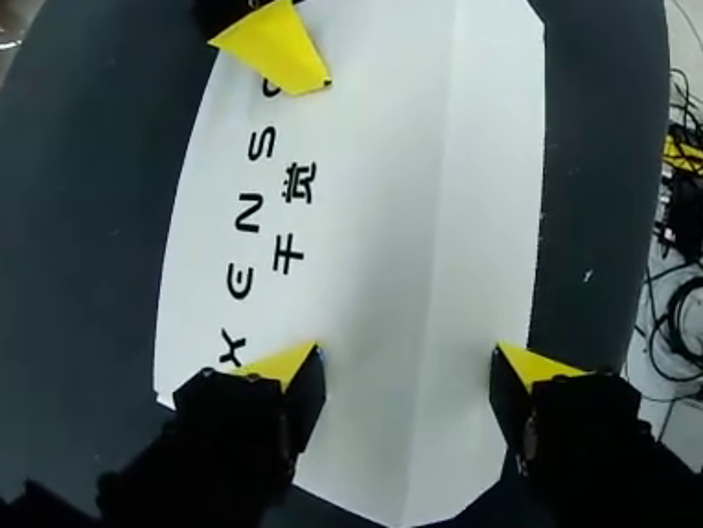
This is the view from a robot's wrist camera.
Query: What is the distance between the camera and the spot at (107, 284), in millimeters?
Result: That's 233 mm.
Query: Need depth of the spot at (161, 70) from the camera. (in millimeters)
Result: 233 mm, roughly.
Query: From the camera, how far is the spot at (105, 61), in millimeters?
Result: 252 mm from the camera.
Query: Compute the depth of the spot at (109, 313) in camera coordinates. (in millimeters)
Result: That's 232 mm.
